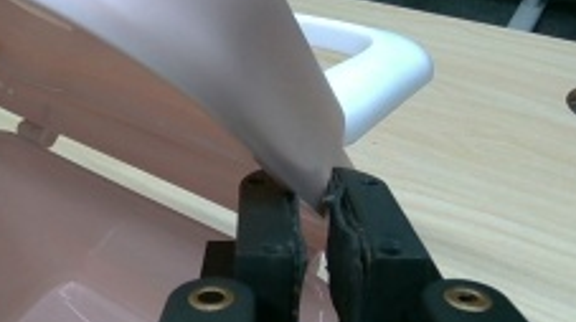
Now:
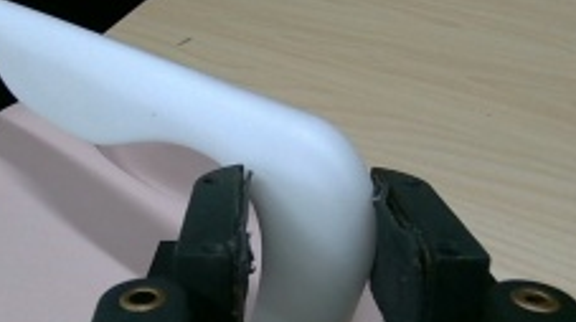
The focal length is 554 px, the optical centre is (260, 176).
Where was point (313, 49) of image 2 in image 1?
hidden
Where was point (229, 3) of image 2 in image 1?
hidden
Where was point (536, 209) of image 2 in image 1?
[416, 224]
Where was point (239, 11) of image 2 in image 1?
hidden
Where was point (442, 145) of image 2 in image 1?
hidden
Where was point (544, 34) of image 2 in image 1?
hidden
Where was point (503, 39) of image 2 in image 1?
hidden
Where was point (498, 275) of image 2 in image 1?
hidden
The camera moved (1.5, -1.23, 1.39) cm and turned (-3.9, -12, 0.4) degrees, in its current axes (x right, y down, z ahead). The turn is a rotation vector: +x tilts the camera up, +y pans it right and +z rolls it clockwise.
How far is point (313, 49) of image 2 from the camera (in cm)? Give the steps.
In image 1: hidden, so can't triangulate
Depth ~ 48.1 cm
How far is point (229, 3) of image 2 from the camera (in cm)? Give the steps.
In image 1: hidden, so can't triangulate
Depth ~ 57.0 cm
